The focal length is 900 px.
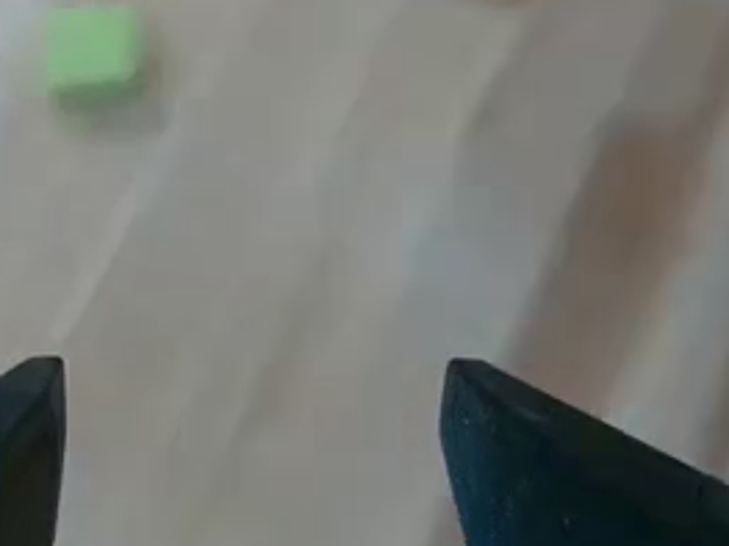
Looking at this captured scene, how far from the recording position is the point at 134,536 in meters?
0.29

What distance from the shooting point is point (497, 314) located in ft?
1.09

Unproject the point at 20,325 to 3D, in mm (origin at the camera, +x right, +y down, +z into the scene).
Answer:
(-117, 18, 293)

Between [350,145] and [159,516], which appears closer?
[159,516]

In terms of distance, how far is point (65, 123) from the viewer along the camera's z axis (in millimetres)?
312

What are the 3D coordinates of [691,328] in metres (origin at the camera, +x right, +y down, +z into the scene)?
(0.113, 0.019, 0.347)

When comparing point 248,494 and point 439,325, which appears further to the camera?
point 439,325

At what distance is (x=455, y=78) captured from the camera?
0.35 metres

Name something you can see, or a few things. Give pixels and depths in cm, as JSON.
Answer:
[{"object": "light green block", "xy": [98, 51], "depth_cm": 30.5}]

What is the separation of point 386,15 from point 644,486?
294mm

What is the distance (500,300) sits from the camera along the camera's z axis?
0.33 meters

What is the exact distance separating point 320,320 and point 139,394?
0.07 metres

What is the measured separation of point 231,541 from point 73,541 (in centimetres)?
5.2

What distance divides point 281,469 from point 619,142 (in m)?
0.18

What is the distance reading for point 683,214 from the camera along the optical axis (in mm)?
356

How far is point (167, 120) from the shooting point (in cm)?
32.1

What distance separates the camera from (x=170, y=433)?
0.30 meters

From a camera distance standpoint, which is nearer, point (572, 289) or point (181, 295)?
point (181, 295)
